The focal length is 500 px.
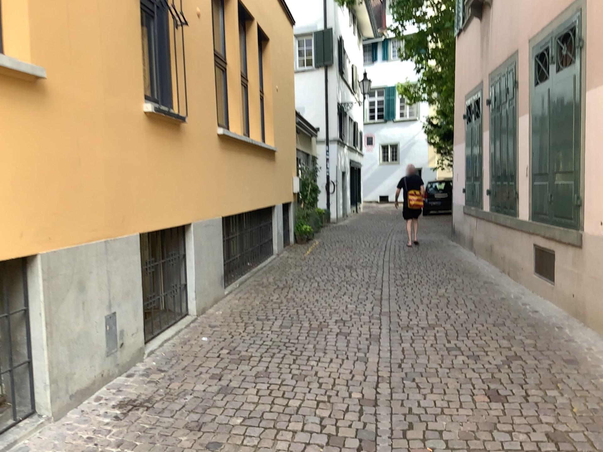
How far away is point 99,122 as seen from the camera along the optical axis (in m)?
3.55

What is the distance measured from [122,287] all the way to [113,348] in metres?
0.46

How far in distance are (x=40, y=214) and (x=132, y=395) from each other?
136 centimetres

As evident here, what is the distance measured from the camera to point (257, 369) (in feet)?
12.8

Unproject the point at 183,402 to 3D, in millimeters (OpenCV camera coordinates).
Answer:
(-744, 1164, 3320)

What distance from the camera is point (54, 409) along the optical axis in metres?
3.08

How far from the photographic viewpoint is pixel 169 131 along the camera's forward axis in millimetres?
4719

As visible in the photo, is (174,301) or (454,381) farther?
(174,301)

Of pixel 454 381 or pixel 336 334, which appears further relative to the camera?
pixel 336 334

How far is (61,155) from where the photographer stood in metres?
3.14

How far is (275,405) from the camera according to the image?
10.8 feet

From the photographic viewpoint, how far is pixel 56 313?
3.12 metres

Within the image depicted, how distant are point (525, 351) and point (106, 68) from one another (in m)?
3.94

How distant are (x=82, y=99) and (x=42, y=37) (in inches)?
17.9

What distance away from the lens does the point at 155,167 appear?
4438mm

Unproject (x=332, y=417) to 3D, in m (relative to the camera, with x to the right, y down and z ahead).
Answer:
(0.22, 1.19, 3.13)

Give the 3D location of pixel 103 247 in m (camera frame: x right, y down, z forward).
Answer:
(-1.38, 0.15, 3.59)

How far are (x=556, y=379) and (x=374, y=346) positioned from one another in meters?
1.45

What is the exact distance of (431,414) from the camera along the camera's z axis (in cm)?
314

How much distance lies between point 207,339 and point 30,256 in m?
2.08
